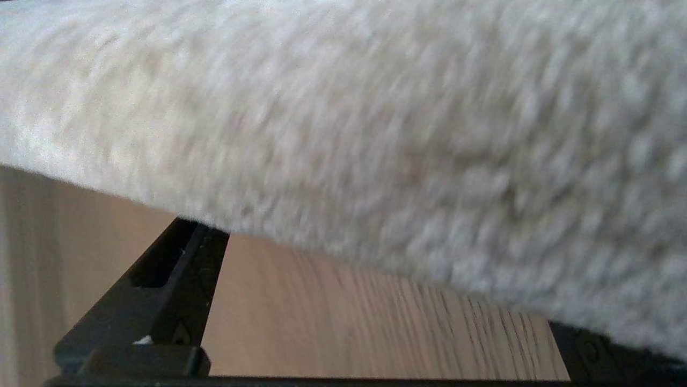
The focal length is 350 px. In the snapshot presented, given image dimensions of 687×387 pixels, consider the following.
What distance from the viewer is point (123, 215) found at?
36.7 cm

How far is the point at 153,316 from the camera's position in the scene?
6.1 cm

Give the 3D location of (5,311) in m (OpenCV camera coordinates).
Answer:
(-0.437, 0.149, 0.439)

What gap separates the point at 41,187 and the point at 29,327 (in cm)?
18.5

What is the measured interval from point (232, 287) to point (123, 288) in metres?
0.20

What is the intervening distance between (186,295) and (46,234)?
0.55 metres

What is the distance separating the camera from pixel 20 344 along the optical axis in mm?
440

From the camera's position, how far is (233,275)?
0.26 metres

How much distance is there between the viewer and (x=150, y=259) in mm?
75

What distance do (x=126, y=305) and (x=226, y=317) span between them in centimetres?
21.8

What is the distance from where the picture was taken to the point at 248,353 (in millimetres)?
246

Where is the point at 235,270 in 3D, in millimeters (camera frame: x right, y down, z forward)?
(-81, 55, 253)

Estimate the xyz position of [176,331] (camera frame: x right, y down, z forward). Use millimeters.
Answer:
(-34, 27, 69)

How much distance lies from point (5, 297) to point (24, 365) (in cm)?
9.0

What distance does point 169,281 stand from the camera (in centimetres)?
7.0

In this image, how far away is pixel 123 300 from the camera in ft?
0.21

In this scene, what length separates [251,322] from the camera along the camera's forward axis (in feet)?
0.80
